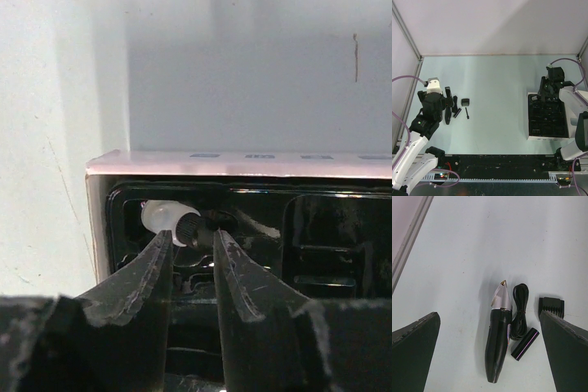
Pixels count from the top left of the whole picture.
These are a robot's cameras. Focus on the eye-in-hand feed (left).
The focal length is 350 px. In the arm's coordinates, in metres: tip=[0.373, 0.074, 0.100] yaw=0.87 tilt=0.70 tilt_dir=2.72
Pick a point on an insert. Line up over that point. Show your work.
Insert: at (384, 220)
Where the gripper would land: (208, 217)
Offset right in the picture: about 0.095 m
Offset up in the picture: about -0.007 m
Picture right, in the arm's axes = (cos(yaw), sin(yaw)) = (cos(0.87), sin(0.87)) = (0.645, 0.764)
Picture up, in the arm's axes = (-sin(yaw), cos(yaw)) = (-0.764, 0.645)
Move = offset right * picture right + offset up * picture up = 0.095 * (0.645, 0.764) + (-0.007) * (-0.764, 0.645) = (0.067, 0.068) m
New position = tip + move = (0.373, 0.074) + (0.067, 0.068) = (0.440, 0.142) m
Distance to move = sqrt(0.067^2 + 0.068^2) = 0.095 m
Lined up to begin with (within 0.02 m)? 0.095 >= 0.02, so no
